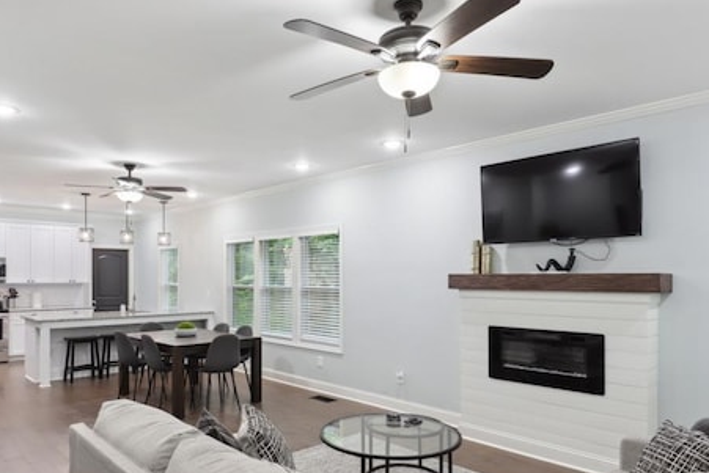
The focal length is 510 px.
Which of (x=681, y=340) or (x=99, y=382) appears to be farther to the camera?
(x=99, y=382)

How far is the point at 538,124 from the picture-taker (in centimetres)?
435

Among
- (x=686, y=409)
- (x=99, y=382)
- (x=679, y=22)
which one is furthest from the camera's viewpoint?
(x=99, y=382)

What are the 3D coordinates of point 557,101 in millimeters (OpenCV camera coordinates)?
(1424, -946, 3783)

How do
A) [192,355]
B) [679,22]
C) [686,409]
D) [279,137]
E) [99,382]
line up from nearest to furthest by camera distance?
[679,22] < [686,409] < [279,137] < [192,355] < [99,382]

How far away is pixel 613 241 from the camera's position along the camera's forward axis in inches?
160

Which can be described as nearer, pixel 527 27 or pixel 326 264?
pixel 527 27

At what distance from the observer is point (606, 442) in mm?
3788

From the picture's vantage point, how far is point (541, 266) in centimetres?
440

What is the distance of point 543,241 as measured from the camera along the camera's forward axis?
430 centimetres

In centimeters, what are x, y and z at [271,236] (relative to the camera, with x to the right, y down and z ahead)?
(-116, 1, 698)

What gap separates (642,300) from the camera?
370 centimetres

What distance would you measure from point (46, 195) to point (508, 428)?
715 cm

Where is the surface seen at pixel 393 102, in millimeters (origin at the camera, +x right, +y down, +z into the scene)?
(273, -951, 3756)

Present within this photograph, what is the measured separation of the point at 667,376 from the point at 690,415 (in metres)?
0.29

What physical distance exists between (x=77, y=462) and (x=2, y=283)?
806cm

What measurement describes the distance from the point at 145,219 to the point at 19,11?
26.0 feet

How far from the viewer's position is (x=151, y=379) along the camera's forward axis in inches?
233

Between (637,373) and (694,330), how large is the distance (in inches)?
18.5

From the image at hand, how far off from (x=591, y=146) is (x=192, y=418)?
172 inches

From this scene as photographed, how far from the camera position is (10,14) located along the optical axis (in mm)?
2383

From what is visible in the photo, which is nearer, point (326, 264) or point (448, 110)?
point (448, 110)

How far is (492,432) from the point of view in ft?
14.3
